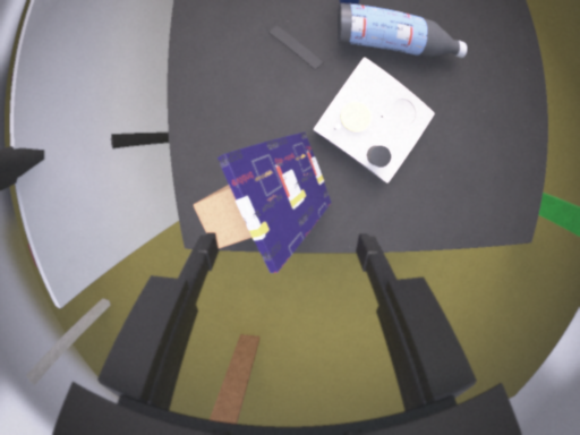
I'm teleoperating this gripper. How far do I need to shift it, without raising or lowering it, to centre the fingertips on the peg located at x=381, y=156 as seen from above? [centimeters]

12.1 cm.

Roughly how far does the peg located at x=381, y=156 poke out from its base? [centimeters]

2.7 cm.

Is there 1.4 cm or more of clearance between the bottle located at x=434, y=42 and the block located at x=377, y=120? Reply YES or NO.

YES.

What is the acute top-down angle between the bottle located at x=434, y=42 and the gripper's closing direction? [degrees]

1°.

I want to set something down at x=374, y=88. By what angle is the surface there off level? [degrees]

0°.

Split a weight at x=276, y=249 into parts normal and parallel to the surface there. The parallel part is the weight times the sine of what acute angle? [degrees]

69°.

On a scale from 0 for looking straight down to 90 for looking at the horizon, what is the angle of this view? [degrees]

19°.

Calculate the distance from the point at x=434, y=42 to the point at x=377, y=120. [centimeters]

16.6 cm.

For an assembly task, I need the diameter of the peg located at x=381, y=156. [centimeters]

3.2 cm.

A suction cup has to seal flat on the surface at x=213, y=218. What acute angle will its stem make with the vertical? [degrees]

0°.

